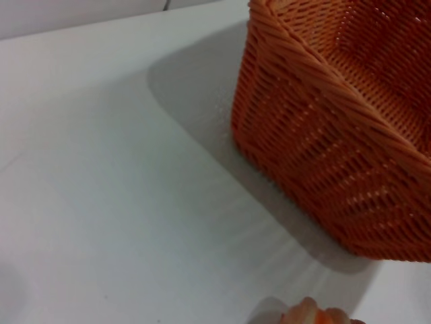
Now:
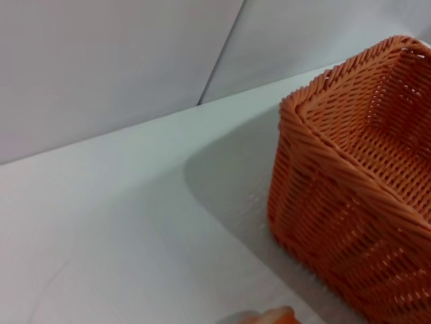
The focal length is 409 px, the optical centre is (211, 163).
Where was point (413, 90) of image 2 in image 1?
[383, 13]
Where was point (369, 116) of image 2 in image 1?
[337, 38]
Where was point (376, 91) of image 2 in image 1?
[347, 12]
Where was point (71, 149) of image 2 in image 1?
[23, 41]
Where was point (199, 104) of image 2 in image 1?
[165, 9]
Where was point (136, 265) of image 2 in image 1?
[94, 161]
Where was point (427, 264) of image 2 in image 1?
[380, 161]
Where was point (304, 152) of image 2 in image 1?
[271, 47]
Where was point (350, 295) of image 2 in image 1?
[305, 200]
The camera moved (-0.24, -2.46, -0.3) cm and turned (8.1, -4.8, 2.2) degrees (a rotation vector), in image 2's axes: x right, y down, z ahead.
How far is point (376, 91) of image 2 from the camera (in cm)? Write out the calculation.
Same point in image 1: (347, 12)
Lens distortion: small
With the camera's turn undone = (347, 12) rotated by (-8.1, 4.8, -2.2) degrees = (375, 66)
Parallax in y = 66 − 91 = -25 px
Pixels from centre = 66 − 163 = -97 px
Depth = (focal length × move down − pixels from centre × move ahead) / parallax = (409 × (-2.46) − (-97) × (-0.3)) / (-25) = (-1006.14 − 29.1) / (-25) = -1035.24 / (-25) = 41.4 cm
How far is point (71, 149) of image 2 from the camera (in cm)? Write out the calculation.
Same point in image 1: (23, 41)
Lens distortion: small
With the camera's turn undone = (23, 41) rotated by (-8.1, 4.8, -2.2) degrees = (65, 111)
Parallax in y = 111 − 149 = -38 px
Pixels from centre = 111 − 163 = -52 px
Depth = (focal length × move down − pixels from centre × move ahead) / parallax = (409 × (-2.46) − (-52) × (-0.3)) / (-38) = (-1006.14 − 15.6) / (-38) = -1021.74 / (-38) = 26.9 cm
